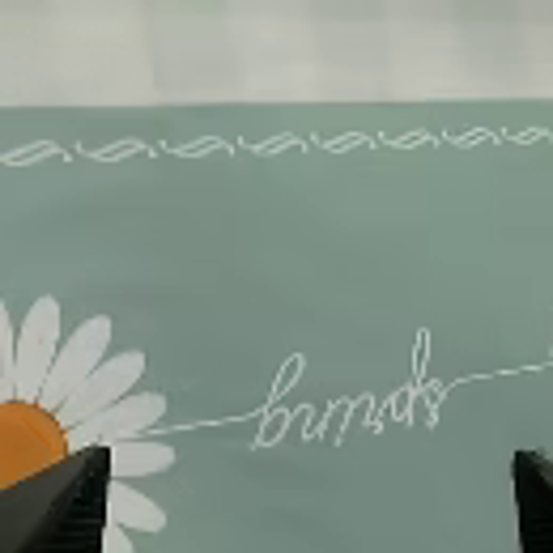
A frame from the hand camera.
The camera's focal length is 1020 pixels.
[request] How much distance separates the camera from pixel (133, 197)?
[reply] Approximately 16.2 inches
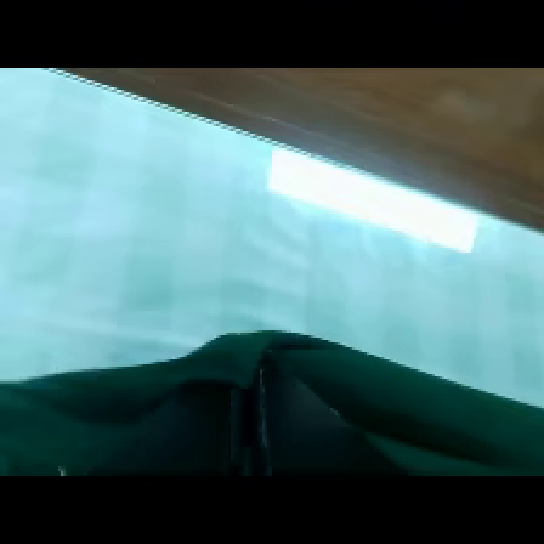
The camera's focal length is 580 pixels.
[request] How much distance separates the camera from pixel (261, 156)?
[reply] Approximately 20.4 inches
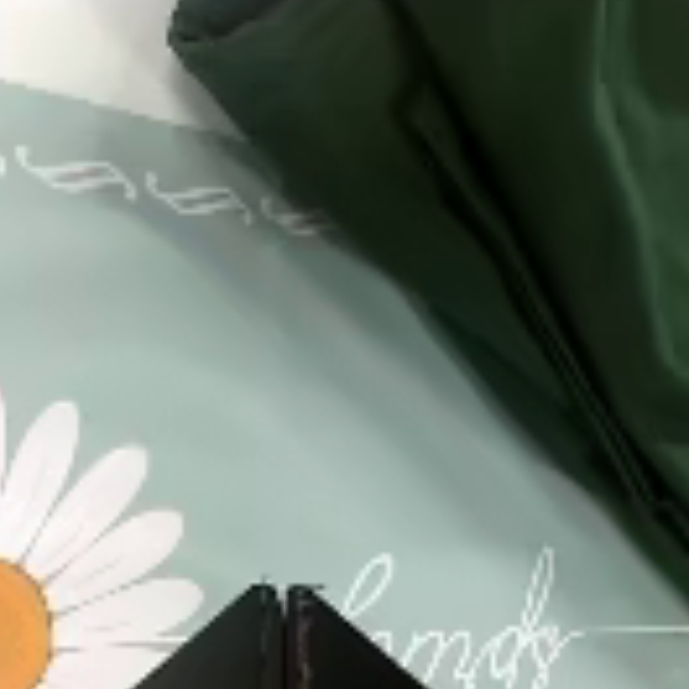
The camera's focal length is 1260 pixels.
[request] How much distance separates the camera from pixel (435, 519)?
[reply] Approximately 14.4 inches
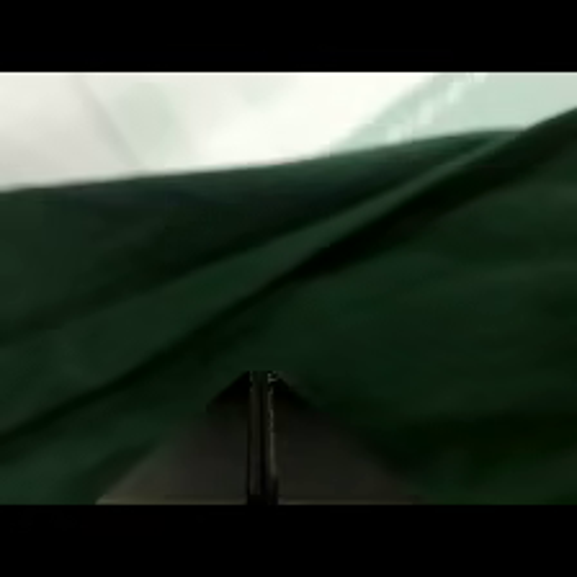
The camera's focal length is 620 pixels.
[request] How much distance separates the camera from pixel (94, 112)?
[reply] Approximately 10.6 inches
